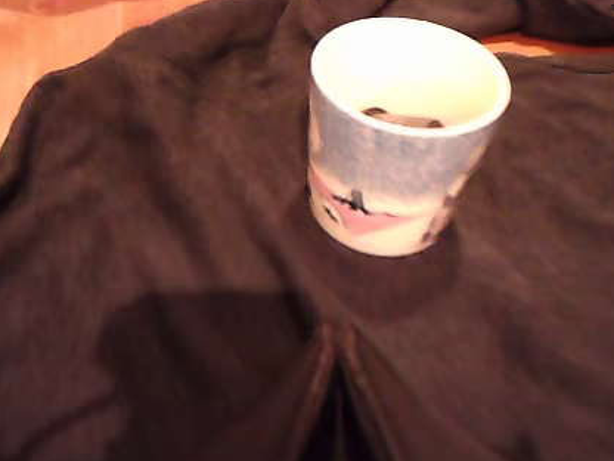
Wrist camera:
quick q: the spot at column 73, row 313 under 10 centimeters from the cam?
A: No
B: Yes
A
Which is nearer in depth, the spot at column 496, row 244 or the spot at column 340, row 157?
A: the spot at column 340, row 157
B: the spot at column 496, row 244
A
Using depth, how far is the spot at column 496, row 244 from the spot at column 340, row 157?
A: 4.0 centimeters
B: 6.2 centimeters
C: 9.5 centimeters
C
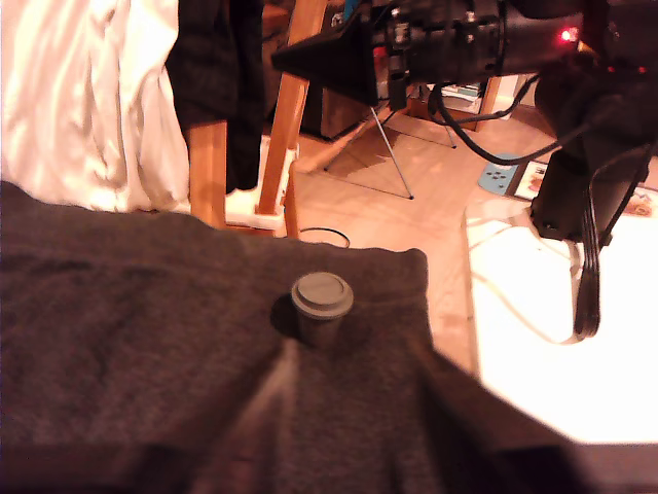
quick q: the table located at column 134, row 349 under 38 centimeters from the cam?
A: No
B: Yes
B
Which is nearer in depth, the spot at column 464, row 162 or the spot at column 509, row 268?
A: the spot at column 509, row 268
B: the spot at column 464, row 162
A
Using depth, how far is the spot at column 387, row 203 from the table located at column 134, row 349?
A: 91.5 centimeters
B: 167.1 centimeters
B
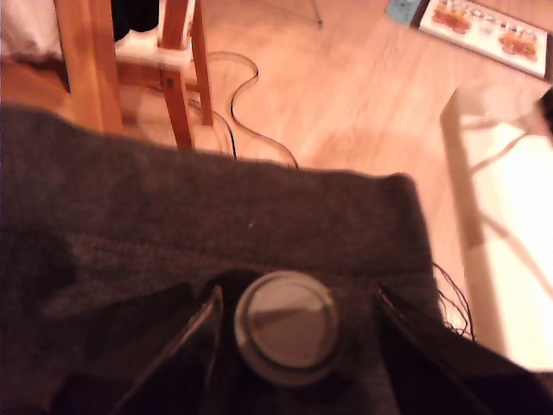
quick q: the dark grey coffee capsule located at column 287, row 328 under 20 centimeters from the cam?
A: Yes
B: No
A
Which is nearer in depth, the spot at column 131, row 285 or the spot at column 487, row 274?
A: the spot at column 487, row 274
B: the spot at column 131, row 285
B
Using depth, how far is the dark grey coffee capsule located at column 287, row 328 from the spot at column 490, row 56?
A: 106.8 centimeters
B: 191.9 centimeters
B
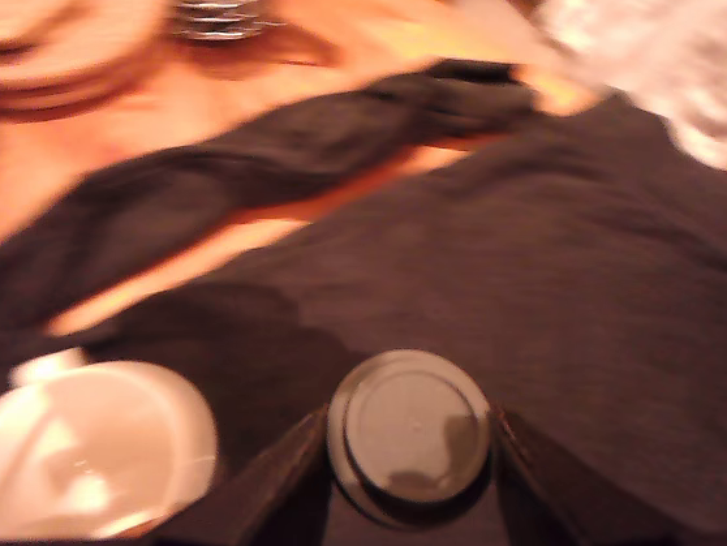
quick q: the spot at column 297, row 252 under 15 centimeters from the cam?
A: Yes
B: No
B
Which is nearer in depth, the spot at column 612, row 418 or the dark grey coffee capsule located at column 409, row 435?
A: the dark grey coffee capsule located at column 409, row 435
B: the spot at column 612, row 418
A
Using depth, how far is the spot at column 246, row 447 from the dark grey coffee capsule located at column 409, row 435?
A: 38.9 centimeters
B: 19.3 centimeters
C: 9.6 centimeters
B
